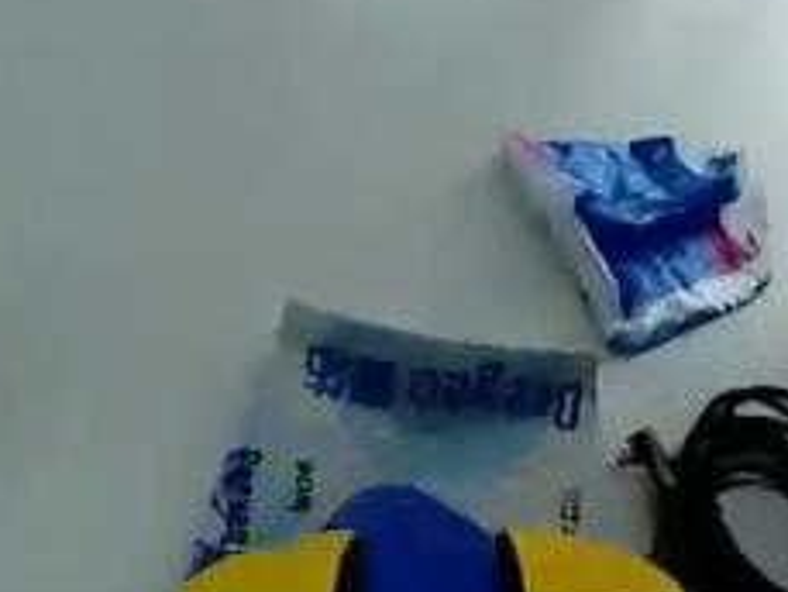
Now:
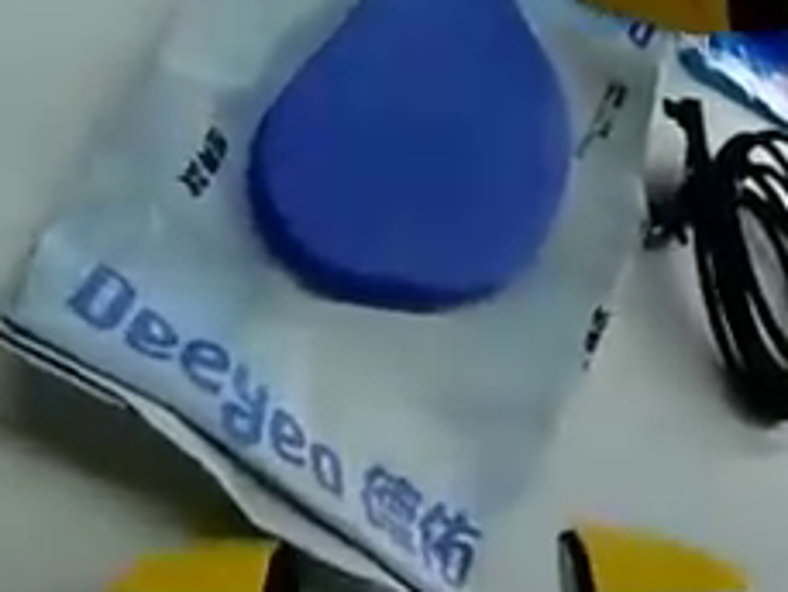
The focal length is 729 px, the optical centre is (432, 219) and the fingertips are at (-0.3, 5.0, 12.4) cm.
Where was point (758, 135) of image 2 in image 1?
[731, 397]
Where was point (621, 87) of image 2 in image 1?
[572, 496]
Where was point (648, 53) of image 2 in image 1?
[582, 426]
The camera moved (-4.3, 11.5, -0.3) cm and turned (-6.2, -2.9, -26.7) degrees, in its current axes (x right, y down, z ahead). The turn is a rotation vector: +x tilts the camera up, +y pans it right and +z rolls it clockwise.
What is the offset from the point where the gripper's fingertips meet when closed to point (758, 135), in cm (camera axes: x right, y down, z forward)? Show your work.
Match in image 1: (731, 397)
Lens distortion: too large to triangulate
Estimated depth ≈ 25.1 cm
Right of the camera ≈ 12.2 cm
Down from the camera ≈ -3.1 cm
From the fingertips = (right, down, depth) - fingertips = (12.2, -3.1, 25.1) - (-0.3, 5.0, 12.4) = (12.5, -8.1, 12.7) cm
Between the fingers? no
